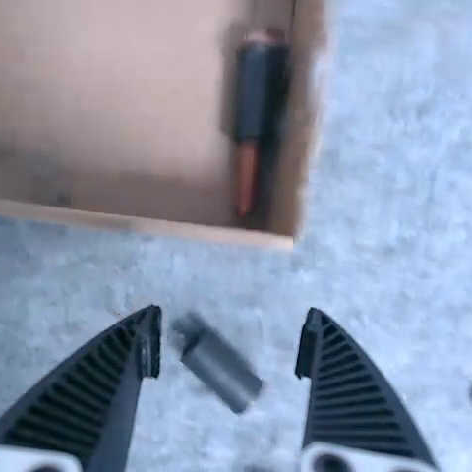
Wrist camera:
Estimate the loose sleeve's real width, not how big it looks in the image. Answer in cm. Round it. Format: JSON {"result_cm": 2}
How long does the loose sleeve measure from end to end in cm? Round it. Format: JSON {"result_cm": 5}
